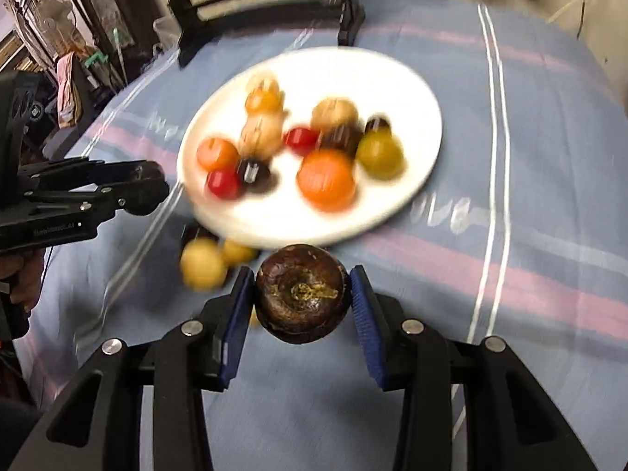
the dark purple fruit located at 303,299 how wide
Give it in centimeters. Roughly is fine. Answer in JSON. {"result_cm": 4}
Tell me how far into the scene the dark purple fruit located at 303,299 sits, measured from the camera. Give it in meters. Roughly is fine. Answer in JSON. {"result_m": 0.11}
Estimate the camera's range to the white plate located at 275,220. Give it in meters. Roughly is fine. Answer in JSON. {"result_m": 0.24}
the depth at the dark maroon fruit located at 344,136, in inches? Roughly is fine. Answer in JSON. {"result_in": 9}
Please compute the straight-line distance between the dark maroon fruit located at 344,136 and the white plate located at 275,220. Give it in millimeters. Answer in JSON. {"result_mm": 89}
